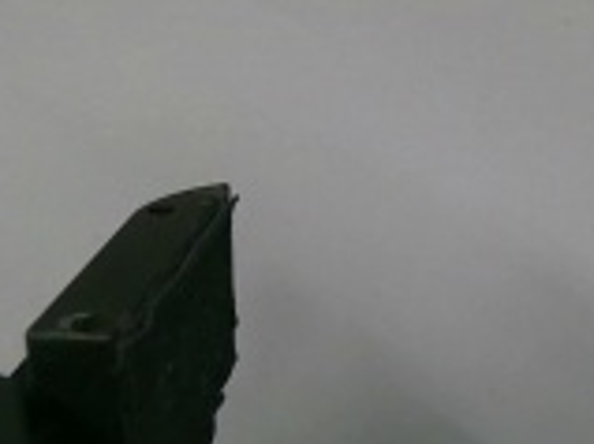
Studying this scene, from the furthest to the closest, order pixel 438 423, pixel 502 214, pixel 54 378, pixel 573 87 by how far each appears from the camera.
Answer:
pixel 573 87 → pixel 502 214 → pixel 438 423 → pixel 54 378

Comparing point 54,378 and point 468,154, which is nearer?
point 54,378

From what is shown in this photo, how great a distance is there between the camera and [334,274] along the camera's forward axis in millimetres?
148

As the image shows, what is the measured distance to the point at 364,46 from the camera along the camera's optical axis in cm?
18.5

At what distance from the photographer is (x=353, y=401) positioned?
134 mm

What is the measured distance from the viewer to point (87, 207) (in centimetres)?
15.6

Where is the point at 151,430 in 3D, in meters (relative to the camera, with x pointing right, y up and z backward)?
(-0.013, -0.018, -0.075)

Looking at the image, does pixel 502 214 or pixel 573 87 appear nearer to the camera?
pixel 502 214

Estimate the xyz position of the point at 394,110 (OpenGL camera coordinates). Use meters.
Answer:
(0.021, 0.024, -0.173)

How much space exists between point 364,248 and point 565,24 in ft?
0.286

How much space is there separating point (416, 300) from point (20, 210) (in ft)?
0.242

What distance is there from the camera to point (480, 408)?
0.134m

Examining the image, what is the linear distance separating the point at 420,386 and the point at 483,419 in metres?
0.012

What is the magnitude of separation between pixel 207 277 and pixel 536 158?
100mm

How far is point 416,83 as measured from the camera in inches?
7.02

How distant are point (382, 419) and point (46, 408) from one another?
72 mm

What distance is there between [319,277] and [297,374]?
1.9 centimetres

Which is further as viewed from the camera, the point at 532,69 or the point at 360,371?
the point at 532,69

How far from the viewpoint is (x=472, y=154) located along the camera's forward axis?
0.546 feet

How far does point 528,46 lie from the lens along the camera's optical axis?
188 mm

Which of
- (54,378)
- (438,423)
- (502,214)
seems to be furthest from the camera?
(502,214)

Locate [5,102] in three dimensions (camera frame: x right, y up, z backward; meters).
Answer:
(-0.058, 0.024, -0.170)

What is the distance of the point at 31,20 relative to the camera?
0.185m
